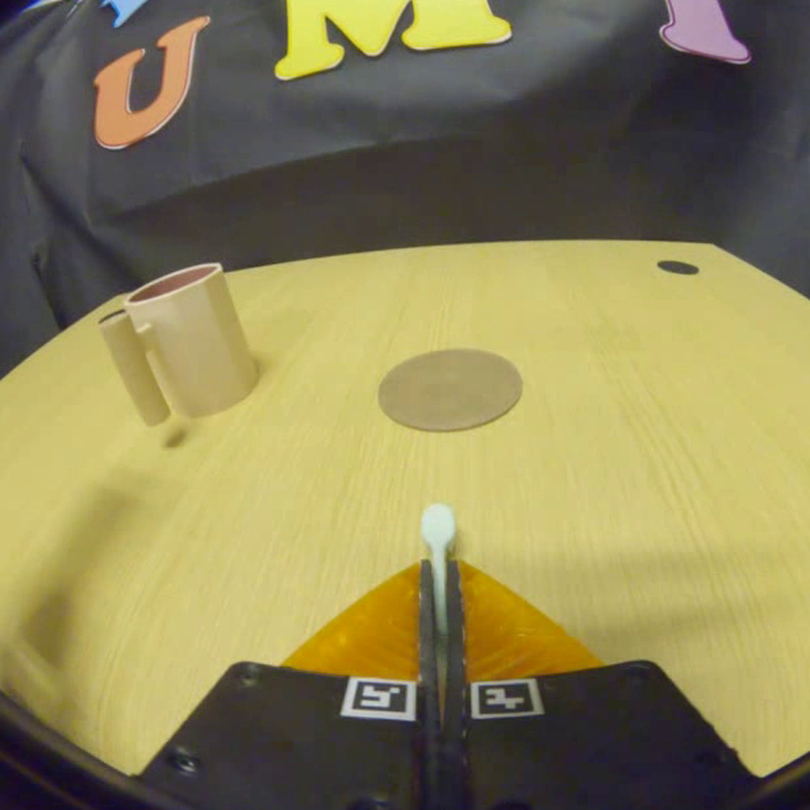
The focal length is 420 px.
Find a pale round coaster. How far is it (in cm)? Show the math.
Position in the image: (449, 391)
Opposite edges: (379, 389), (521, 389)
Size in the image = 521 - 379 = 142 px
Real size ≈ 9.4 cm
Distance = focal length * real size / size in the image = 420 * 9.4 / 142 = 27.8 cm
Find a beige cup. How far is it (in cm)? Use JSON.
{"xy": [174, 338], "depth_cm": 23.3}
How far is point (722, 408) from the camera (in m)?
0.228
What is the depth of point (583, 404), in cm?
24.8
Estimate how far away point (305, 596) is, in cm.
14.9
